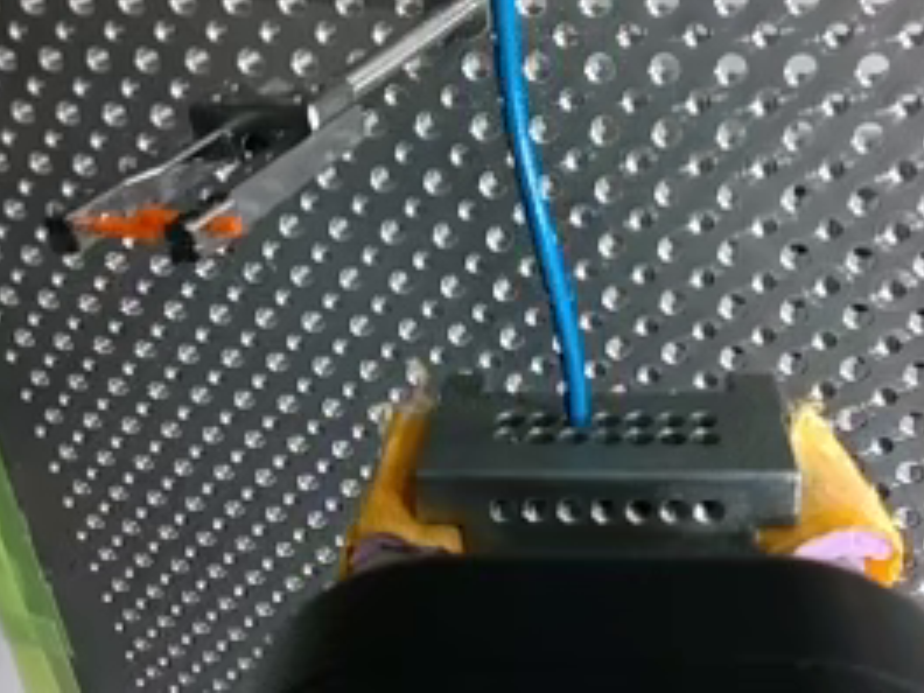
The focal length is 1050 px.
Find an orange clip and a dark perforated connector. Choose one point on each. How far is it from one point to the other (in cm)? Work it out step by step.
Orange clip: pixel (138, 225), depth ≈ 18.7 cm
Dark perforated connector: pixel (607, 446), depth ≈ 11.6 cm
Offset in the image plane ≈ 8.7 cm
Depth offset = 18.7 − 11.6 = 7.1 cm
Straight-line distance = √(offset in the image plane² + depth offset²) = √(8.7² + 7.1²) = 11.2 cm
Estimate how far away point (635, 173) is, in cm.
33.5
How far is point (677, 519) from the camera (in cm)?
11.3
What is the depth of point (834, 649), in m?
0.077
